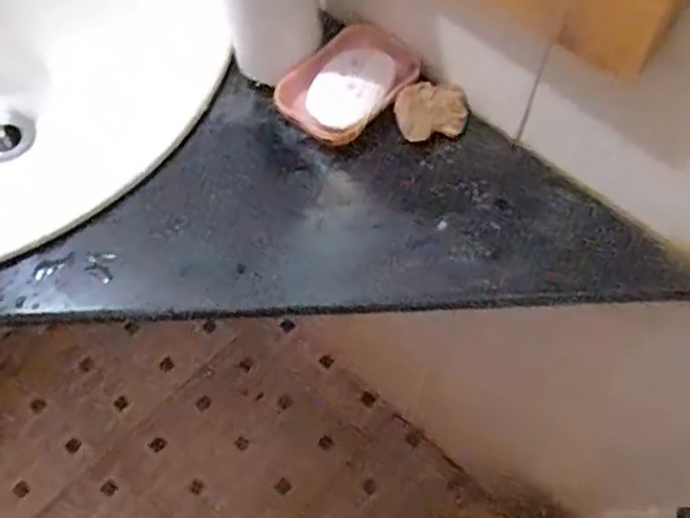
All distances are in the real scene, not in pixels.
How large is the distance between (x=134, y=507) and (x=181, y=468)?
94 mm

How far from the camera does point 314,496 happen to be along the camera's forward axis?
3.848 feet

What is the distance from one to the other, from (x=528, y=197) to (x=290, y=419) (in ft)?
2.641

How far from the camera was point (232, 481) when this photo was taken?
118.6 cm

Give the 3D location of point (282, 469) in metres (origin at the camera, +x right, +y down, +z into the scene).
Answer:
(-0.105, 0.355, 1.202)

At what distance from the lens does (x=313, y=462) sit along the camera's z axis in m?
1.195

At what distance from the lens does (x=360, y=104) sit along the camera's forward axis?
20.26 inches

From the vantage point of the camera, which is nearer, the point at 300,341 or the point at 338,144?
the point at 338,144

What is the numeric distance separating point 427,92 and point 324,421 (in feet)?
2.631

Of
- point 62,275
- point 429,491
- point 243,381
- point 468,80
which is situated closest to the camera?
point 62,275

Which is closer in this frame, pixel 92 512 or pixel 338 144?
pixel 338 144

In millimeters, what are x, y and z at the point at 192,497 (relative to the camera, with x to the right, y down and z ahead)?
(-251, 392, 1172)

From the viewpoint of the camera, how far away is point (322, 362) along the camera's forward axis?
124.5 centimetres

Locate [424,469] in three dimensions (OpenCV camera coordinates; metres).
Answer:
(0.127, 0.336, 1.139)

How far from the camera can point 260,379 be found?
1.236m

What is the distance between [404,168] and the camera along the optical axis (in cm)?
52.1

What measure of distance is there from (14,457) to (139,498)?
228mm

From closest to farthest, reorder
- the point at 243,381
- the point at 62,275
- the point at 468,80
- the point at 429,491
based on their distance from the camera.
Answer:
the point at 62,275, the point at 468,80, the point at 429,491, the point at 243,381

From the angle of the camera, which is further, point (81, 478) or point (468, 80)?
point (81, 478)

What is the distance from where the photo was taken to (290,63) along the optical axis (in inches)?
20.70

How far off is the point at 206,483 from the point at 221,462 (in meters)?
0.041

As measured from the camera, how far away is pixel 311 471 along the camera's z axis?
1192 mm

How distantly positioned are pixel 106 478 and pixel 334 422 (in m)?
0.390
